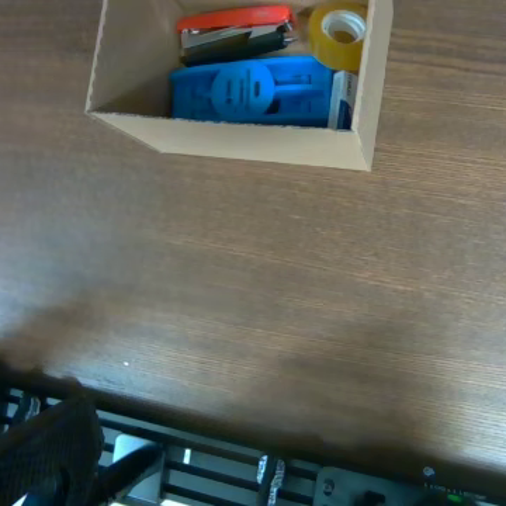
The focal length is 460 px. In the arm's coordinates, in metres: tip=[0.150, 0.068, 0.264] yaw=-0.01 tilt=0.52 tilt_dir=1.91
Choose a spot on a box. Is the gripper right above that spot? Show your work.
Box: at (137, 47)
Spot straight below the gripper: (386, 314)
Offset right in the image ≈ -0.192 m
Offset up in the image ≈ 0.210 m
Image right, in the arm's axes = (cos(yaw), sin(yaw)) = (cos(-0.01), sin(-0.01)) = (1.000, -0.010)
Image up, in the arm's axes = (-sin(yaw), cos(yaw)) = (0.010, 1.000)
Move = offset right * image right + offset up * image up = -0.192 * (1.000, -0.010) + 0.210 * (0.010, 1.000) = (-0.190, 0.212) m
Goal = tip + move = (0.150, 0.068) + (-0.190, 0.212) = (-0.040, 0.280) m
Distance to move = sqrt((-0.190)^2 + 0.212^2) = 0.285 m
Lined up (within 0.02 m)? 0.285 >= 0.02, so no
